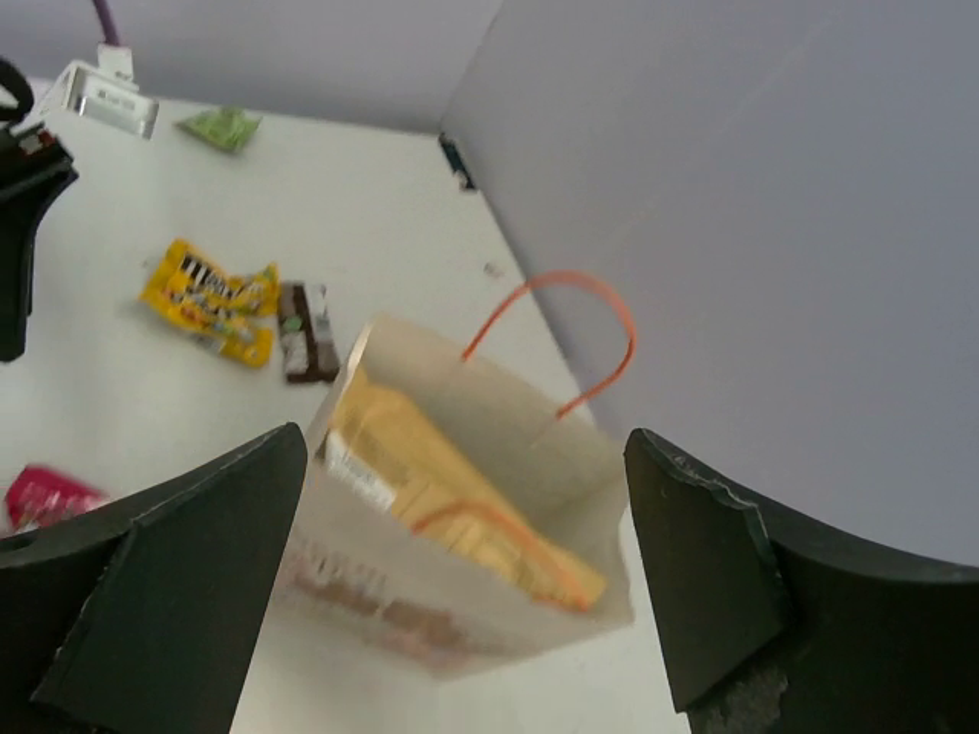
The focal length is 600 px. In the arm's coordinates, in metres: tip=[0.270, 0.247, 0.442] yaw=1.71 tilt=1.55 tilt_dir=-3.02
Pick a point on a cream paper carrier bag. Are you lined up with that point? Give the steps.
Cream paper carrier bag: pixel (358, 572)
Where the gripper would land if lowered vertically: (203, 697)
Error right in the image ≈ 0.054 m
Error up in the image ≈ 0.053 m
Image right, in the arm's axes = (cos(yaw), sin(yaw)) = (cos(1.71), sin(1.71)) = (-0.139, 0.990)
Image up, in the arm's axes = (-sin(yaw), cos(yaw)) = (-0.990, -0.139)
Move = error right × image right + error up × image up = 0.054 × (-0.139, 0.990) + 0.053 × (-0.990, -0.139) = (-0.060, 0.046) m
New position = tip + move = (0.270, 0.247) + (-0.060, 0.046) = (0.210, 0.293) m
Distance to move = √((-0.060)² + 0.046²) = 0.076 m
Lined up (within 0.02 m)? 0.076 ≥ 0.02, so no
